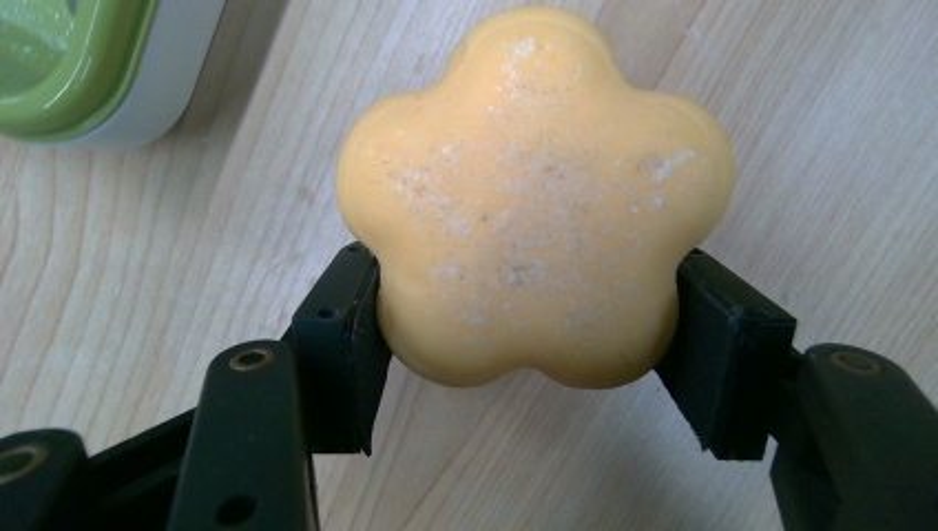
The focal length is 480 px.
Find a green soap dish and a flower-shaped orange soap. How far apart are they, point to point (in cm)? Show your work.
Green soap dish: at (102, 58), depth ≈ 9.0 cm
Flower-shaped orange soap: at (536, 178), depth ≈ 6.1 cm
Offset in the image plane ≈ 8.3 cm
Depth offset = 9.0 - 6.1 = 2.9 cm
Straight-line distance = √(offset in the image plane² + depth offset²) = √(8.3² + 2.9²) = 8.8 cm
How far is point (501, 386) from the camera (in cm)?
12.8
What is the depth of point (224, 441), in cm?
5.2
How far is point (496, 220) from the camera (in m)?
0.063
